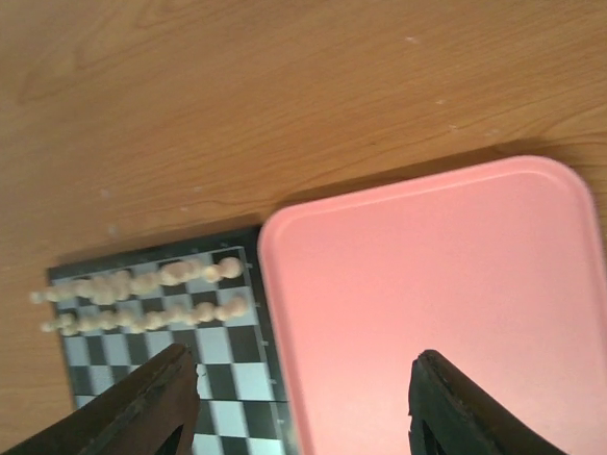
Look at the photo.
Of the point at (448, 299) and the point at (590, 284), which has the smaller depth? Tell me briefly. The point at (590, 284) is closer.
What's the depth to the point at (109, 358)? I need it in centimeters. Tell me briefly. I'd estimate 41.2cm.
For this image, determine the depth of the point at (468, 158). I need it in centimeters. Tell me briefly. 26.2cm.
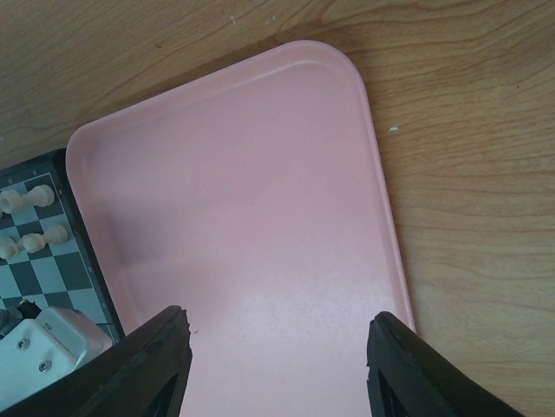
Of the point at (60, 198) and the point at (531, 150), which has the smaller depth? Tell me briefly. The point at (531, 150) is closer.
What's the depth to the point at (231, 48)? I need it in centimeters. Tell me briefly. I'd estimate 19.8cm.
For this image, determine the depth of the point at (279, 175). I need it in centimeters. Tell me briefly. 20.5cm.
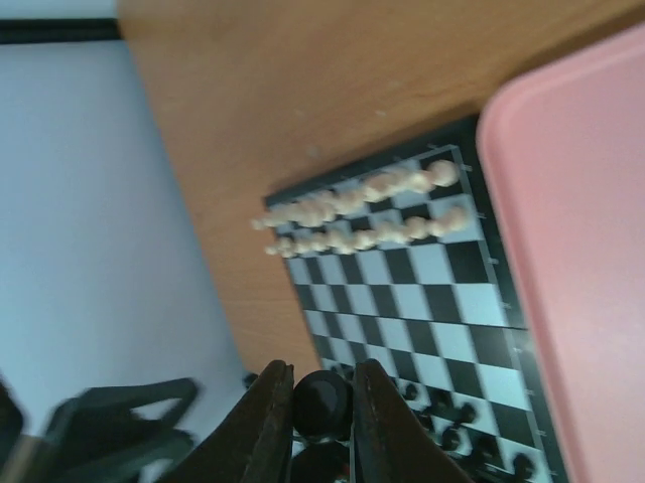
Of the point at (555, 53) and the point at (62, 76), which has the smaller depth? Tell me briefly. The point at (555, 53) is closer.
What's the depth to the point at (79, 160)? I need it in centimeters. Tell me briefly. I'd estimate 69.1cm.
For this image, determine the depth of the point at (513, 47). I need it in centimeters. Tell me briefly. 22.0cm.
